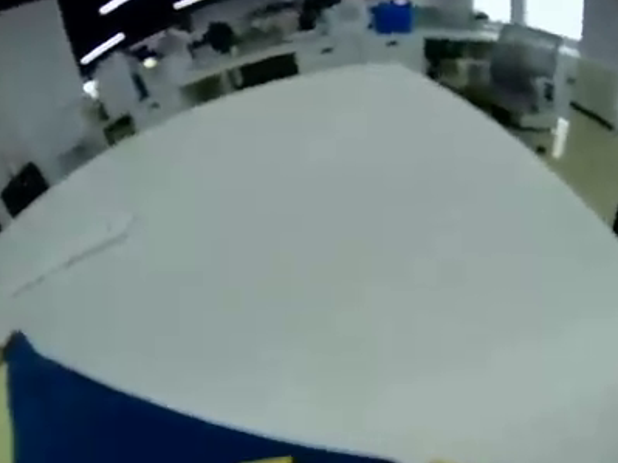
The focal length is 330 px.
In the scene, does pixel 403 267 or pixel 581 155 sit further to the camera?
pixel 581 155

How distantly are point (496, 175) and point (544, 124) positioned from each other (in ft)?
9.262

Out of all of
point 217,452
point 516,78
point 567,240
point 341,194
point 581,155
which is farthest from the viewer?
point 581,155

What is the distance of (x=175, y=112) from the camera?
2058 mm

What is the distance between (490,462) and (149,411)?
180mm

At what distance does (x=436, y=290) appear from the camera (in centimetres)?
17.2

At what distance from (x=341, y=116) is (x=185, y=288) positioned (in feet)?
1.071

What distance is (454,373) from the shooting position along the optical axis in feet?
0.426

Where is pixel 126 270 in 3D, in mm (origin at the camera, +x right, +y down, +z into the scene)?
(-178, 26, 278)

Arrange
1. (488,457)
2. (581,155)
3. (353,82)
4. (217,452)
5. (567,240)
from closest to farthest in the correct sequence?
1. (488,457)
2. (217,452)
3. (567,240)
4. (353,82)
5. (581,155)

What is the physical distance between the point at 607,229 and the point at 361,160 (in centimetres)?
23.5

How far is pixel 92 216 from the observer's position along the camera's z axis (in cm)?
44.5

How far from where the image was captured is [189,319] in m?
0.203

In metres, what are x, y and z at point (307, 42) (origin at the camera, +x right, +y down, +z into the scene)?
(-0.058, -1.260, 1.879)

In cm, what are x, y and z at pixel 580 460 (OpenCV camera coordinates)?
(11.6, 9.1, 7.5)

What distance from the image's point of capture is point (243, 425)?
0.135 meters

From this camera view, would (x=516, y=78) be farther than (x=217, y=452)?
Yes

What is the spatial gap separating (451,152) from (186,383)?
30.4cm

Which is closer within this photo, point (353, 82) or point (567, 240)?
point (567, 240)

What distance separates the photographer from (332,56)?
190.5 cm

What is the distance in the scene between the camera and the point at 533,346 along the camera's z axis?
5.03 inches

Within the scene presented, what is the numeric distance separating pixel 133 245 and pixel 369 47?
2050 mm

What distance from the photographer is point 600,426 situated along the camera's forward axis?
0.083 meters
